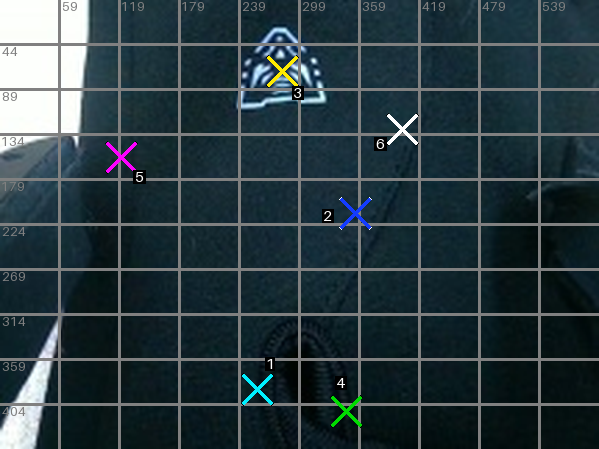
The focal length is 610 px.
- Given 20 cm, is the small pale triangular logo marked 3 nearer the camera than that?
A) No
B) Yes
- B
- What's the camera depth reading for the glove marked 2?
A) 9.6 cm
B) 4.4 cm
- A
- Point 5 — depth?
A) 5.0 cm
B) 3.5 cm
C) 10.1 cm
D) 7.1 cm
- C
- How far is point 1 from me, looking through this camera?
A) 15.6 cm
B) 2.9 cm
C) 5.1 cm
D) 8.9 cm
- D
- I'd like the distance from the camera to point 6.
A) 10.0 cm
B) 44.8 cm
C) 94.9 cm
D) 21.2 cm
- A
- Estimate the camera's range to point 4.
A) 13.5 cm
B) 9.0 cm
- B
